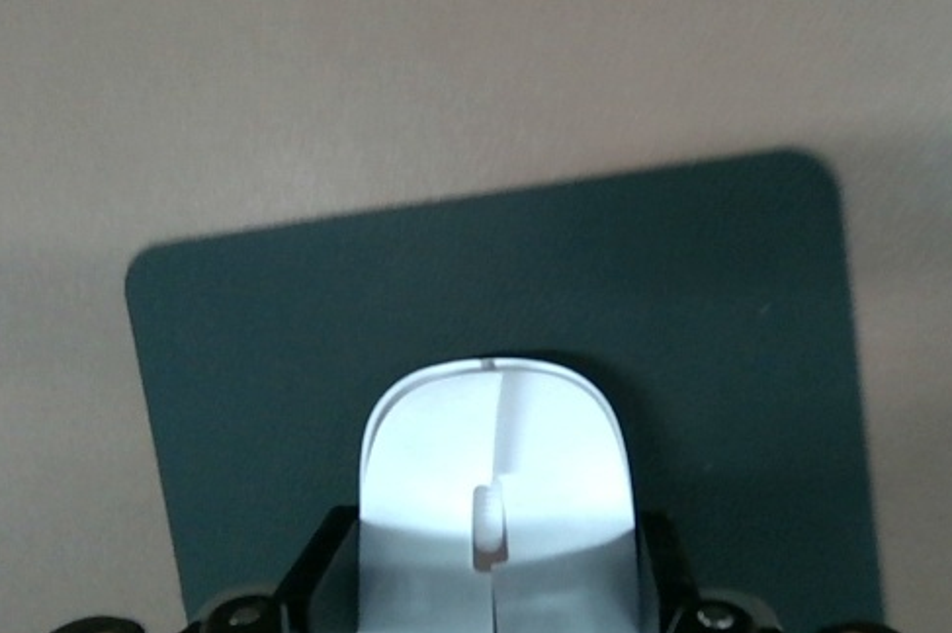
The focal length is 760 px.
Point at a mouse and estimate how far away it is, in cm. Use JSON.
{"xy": [499, 622], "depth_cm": 14.2}
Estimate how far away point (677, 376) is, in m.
0.164
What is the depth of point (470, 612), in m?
0.142
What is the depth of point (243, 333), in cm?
17.4
